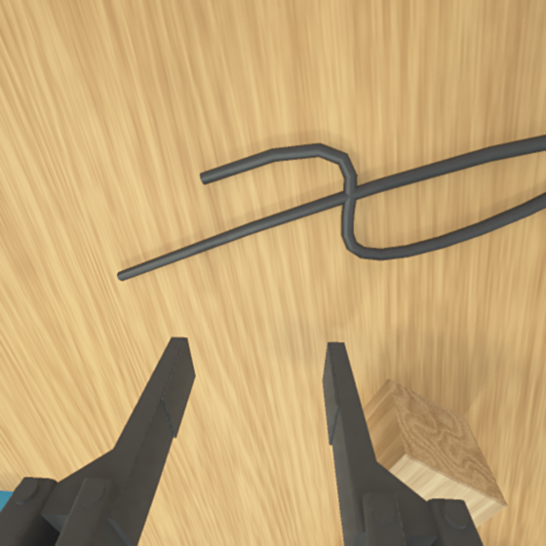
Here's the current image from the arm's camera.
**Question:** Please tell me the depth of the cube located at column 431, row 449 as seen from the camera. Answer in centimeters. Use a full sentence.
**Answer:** Relative to the camera, the cube located at column 431, row 449 sits at a depth of 10.3 centimeters.

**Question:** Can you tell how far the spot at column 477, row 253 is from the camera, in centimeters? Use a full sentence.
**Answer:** From the viewpoint of this photo, the spot at column 477, row 253 is 10.4 centimeters away.

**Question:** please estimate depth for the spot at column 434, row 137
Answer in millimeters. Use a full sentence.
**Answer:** Seen from the camera, the spot at column 434, row 137 lies at a depth of 94 millimeters.

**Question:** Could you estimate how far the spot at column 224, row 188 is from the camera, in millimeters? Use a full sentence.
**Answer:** Measured from the camera, the spot at column 224, row 188 is 113 millimeters away.

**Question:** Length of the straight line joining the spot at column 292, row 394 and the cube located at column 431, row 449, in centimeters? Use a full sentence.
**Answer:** The distance from the spot at column 292, row 394 to the cube located at column 431, row 449 is 6.0 centimeters.

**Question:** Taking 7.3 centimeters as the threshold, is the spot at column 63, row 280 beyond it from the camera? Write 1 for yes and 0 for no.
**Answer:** 1

